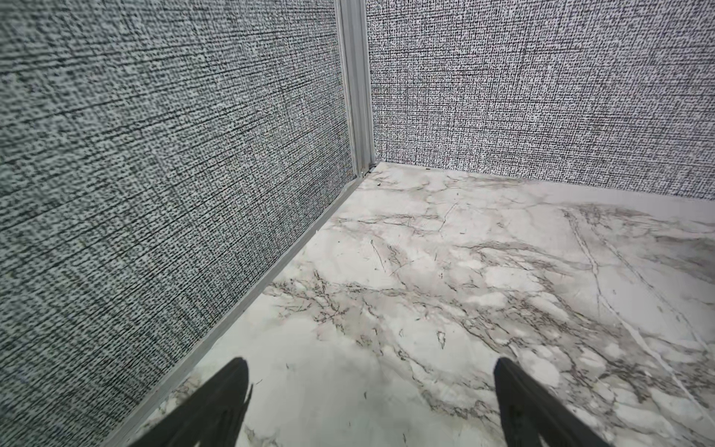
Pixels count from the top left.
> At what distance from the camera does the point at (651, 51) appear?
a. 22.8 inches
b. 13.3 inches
b
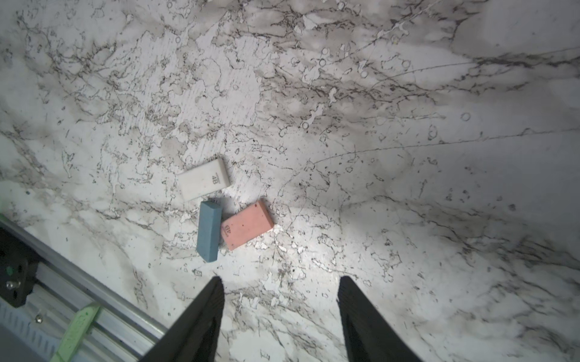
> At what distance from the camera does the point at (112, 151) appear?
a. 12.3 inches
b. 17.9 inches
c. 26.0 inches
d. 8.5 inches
d
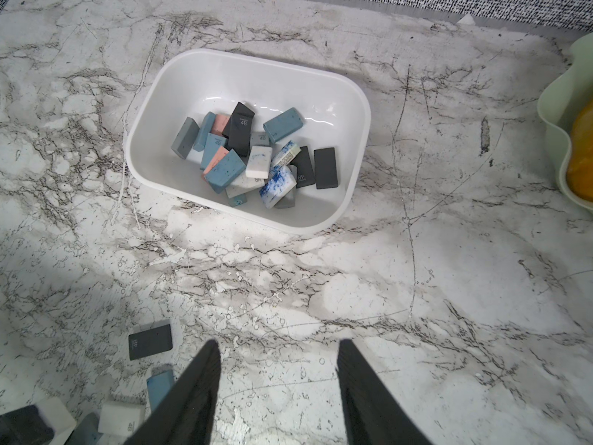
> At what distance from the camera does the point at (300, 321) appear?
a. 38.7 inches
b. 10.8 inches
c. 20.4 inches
b
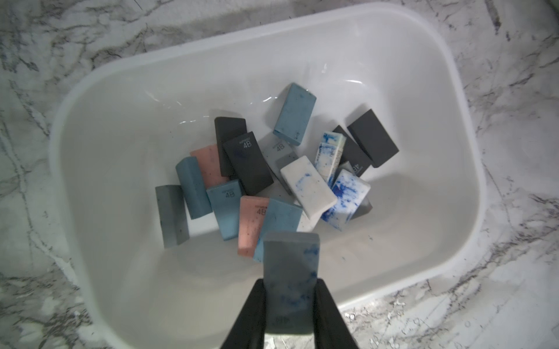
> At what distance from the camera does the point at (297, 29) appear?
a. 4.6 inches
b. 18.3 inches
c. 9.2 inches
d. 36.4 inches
a
